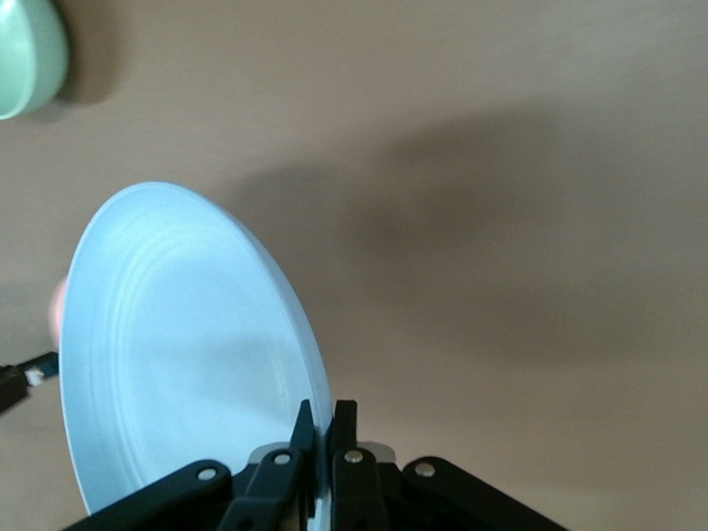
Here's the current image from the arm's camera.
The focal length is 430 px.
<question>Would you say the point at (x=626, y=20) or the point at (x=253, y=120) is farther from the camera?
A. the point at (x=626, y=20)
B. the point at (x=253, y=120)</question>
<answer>B</answer>
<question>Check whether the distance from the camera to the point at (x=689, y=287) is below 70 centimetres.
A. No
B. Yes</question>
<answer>B</answer>
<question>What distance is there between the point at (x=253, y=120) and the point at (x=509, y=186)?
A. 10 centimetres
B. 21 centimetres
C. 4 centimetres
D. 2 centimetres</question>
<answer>B</answer>
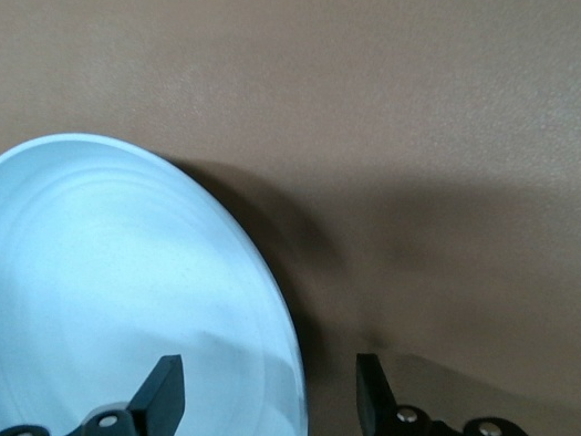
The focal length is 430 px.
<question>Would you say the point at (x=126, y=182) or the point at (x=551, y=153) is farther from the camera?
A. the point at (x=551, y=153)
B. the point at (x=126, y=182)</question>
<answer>B</answer>
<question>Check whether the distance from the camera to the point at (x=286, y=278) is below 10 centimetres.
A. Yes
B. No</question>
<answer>B</answer>
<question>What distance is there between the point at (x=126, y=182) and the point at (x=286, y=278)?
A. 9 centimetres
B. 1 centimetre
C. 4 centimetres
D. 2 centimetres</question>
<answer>A</answer>
